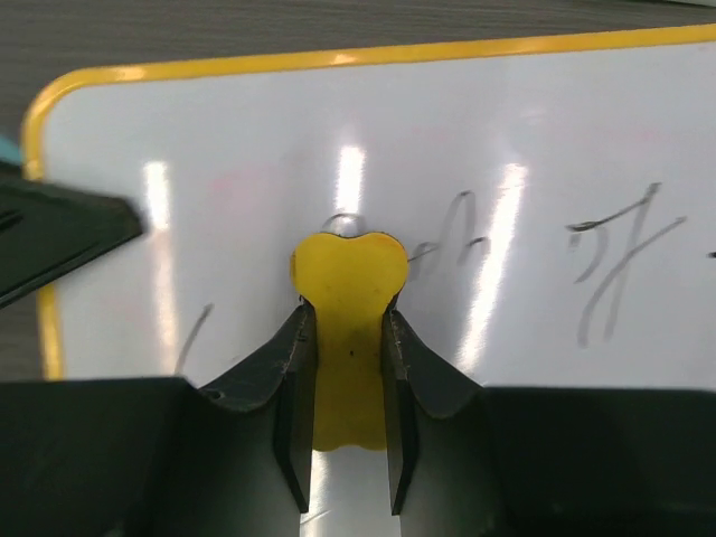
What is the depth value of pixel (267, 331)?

15.4cm.

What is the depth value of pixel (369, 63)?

14.8cm.

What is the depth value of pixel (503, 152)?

15.0cm.

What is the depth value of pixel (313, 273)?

13.8cm.

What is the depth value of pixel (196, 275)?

15.3cm.

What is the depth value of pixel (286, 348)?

10.8cm.

